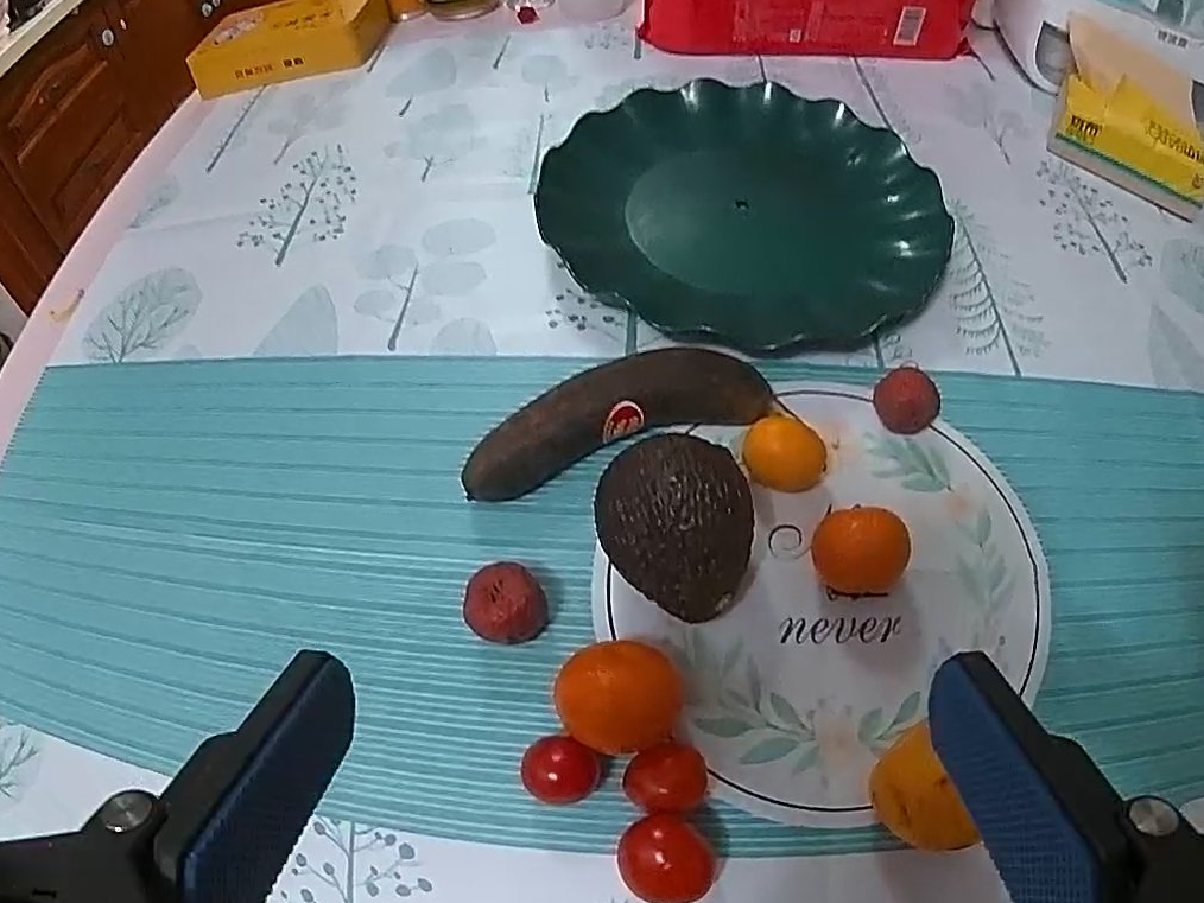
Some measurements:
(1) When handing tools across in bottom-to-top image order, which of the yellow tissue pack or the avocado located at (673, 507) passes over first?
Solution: the avocado
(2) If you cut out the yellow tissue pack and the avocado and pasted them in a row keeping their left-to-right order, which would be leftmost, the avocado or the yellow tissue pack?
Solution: the avocado
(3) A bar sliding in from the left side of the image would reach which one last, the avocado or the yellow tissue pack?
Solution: the yellow tissue pack
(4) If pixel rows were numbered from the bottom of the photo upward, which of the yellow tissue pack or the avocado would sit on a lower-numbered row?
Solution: the avocado
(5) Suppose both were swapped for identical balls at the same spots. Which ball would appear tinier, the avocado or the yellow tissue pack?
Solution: the yellow tissue pack
